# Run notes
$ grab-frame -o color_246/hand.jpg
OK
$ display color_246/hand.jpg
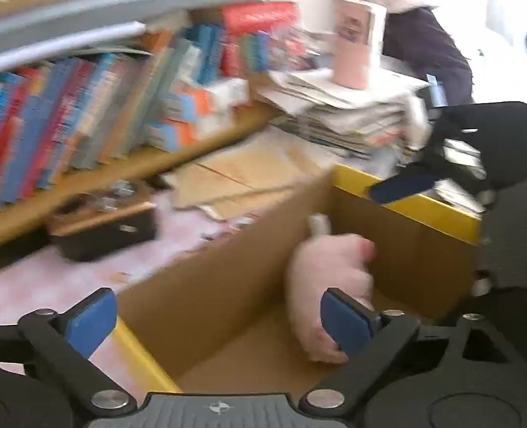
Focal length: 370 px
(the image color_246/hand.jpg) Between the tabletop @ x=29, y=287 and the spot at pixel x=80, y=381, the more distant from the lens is the tabletop @ x=29, y=287.
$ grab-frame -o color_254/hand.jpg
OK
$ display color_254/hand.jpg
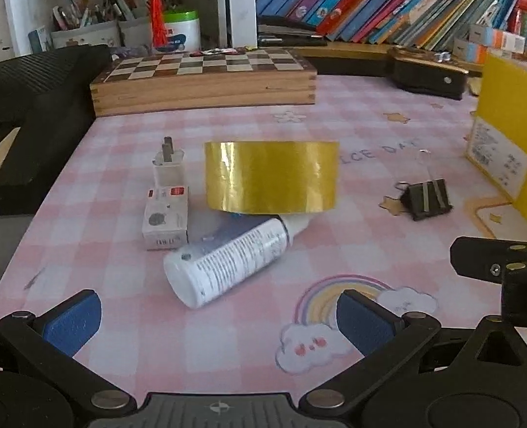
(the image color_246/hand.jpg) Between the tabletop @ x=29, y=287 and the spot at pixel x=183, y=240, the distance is 8 in.
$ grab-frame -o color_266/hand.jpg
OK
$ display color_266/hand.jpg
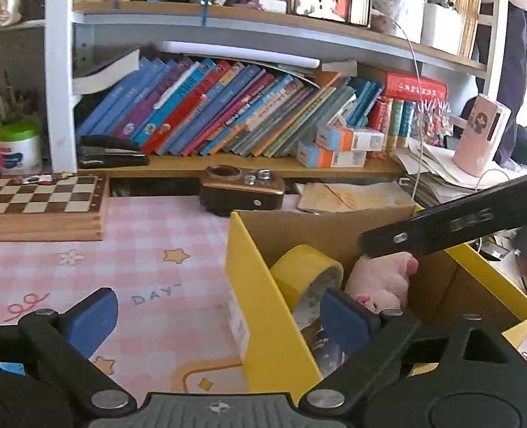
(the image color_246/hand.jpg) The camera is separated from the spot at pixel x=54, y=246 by 17 in.
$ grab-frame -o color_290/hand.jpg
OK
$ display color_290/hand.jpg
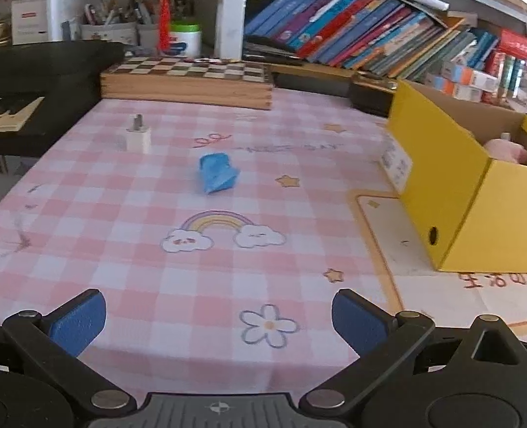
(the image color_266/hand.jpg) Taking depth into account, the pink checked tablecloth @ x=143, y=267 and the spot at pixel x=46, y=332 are 15 in apart.
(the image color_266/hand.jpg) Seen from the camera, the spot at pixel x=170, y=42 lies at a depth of 22 in.
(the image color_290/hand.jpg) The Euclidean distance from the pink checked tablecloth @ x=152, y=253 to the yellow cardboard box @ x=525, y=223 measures 13 in.
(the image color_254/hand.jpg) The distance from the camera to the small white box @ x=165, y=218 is 10 in.
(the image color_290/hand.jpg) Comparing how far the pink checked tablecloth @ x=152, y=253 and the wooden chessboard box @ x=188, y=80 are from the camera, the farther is the wooden chessboard box.
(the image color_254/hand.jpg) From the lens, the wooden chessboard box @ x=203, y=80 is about 17 in away.
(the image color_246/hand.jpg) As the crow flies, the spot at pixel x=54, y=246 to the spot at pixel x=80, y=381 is 18 in.
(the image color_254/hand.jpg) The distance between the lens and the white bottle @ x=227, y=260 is 8 in.
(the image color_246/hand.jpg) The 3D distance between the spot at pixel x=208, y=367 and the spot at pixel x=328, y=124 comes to 17 in.
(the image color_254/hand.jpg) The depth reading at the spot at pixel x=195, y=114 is 17 in.
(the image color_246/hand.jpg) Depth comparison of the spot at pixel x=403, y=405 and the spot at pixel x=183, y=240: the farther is the spot at pixel x=183, y=240.
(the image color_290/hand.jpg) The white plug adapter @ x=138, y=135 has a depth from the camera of 16 in.
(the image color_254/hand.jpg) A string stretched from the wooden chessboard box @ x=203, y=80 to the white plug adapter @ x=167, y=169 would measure 8 in.
